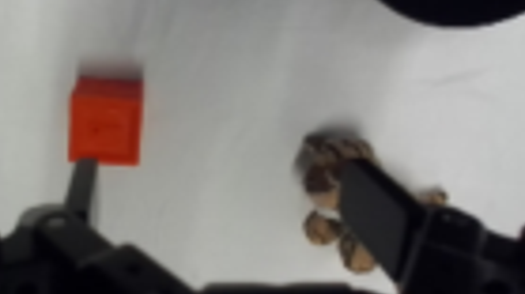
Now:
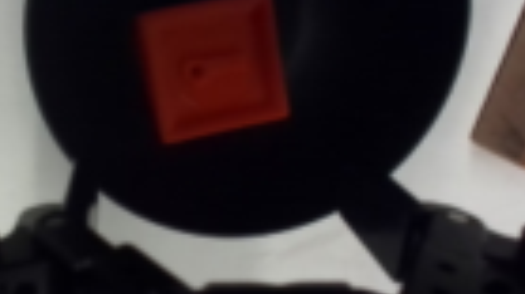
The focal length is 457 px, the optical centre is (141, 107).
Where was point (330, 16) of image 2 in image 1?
out of view
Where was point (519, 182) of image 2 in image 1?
out of view
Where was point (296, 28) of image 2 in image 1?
out of view
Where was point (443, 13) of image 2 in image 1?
out of view
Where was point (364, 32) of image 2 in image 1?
out of view
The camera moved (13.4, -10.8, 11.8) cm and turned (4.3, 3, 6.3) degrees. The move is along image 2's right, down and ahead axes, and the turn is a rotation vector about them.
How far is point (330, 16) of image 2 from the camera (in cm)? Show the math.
In image 1: out of view, so can't triangulate
Depth ≈ 23.0 cm
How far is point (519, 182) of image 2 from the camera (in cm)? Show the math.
In image 1: out of view, so can't triangulate
Depth ≈ 27.2 cm
